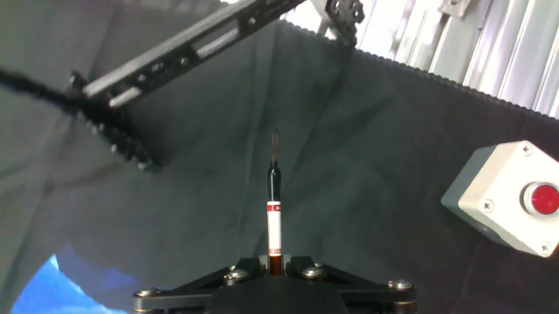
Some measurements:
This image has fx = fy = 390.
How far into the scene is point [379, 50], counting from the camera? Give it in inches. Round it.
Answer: Roughly 17 inches.
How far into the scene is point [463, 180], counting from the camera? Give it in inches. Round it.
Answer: Roughly 16 inches.
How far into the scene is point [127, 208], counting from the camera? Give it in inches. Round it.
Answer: Roughly 16 inches.
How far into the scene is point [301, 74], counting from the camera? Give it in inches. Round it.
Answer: Roughly 17 inches.
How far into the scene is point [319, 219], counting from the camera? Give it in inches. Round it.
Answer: Roughly 16 inches.
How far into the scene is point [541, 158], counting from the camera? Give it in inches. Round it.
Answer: Roughly 13 inches.
